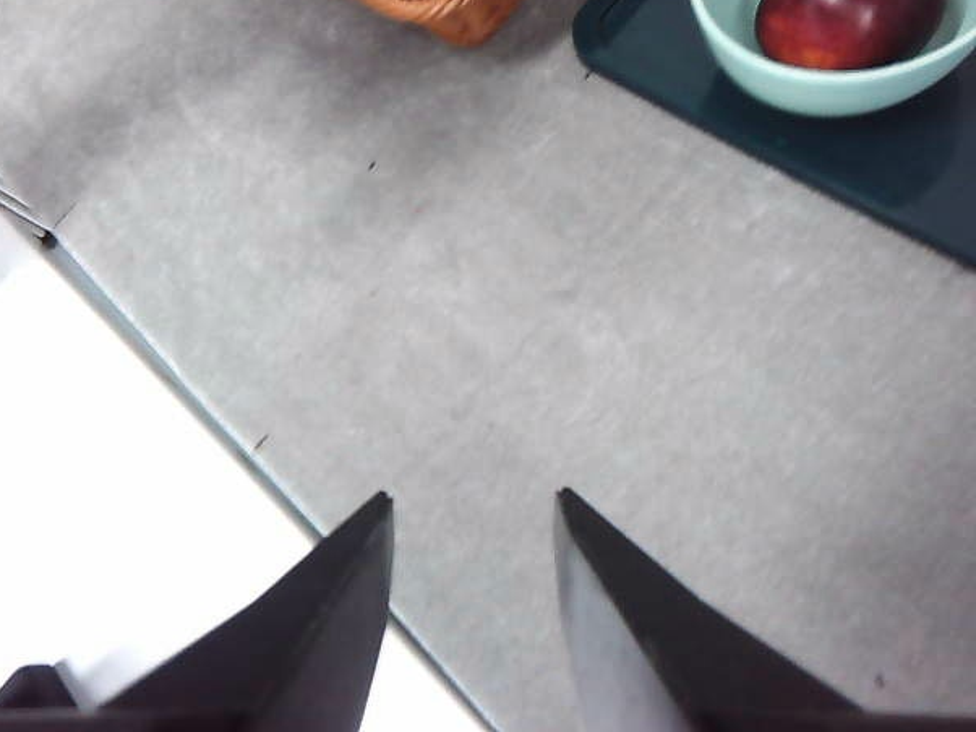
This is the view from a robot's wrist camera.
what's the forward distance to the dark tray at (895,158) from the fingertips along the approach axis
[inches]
8.2 in or so.
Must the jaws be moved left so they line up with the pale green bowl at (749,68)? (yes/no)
no
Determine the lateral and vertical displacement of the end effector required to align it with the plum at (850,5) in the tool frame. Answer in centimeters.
To line the gripper up with the plum at (850,5) in its own frame, it should move 14.3 cm to the right and 9.0 cm up.
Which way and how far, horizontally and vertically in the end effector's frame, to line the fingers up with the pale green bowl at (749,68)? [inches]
It's 4.2 in to the right and 2.6 in up in the gripper's frame.
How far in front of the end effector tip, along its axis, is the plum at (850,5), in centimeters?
The plum at (850,5) is 20.0 cm ahead.
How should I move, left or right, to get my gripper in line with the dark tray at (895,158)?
right
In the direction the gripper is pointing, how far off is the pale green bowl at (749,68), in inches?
Roughly 7.7 in ahead of the tips.
